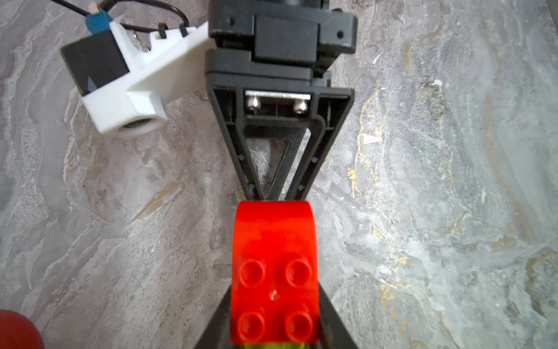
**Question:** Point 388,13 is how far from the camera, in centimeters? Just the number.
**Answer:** 21.4

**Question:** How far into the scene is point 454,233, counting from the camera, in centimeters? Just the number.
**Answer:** 17.1

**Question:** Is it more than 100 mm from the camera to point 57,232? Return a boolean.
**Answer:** true

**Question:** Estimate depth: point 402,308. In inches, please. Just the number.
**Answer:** 6.3

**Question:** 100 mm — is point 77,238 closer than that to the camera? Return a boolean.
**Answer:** false

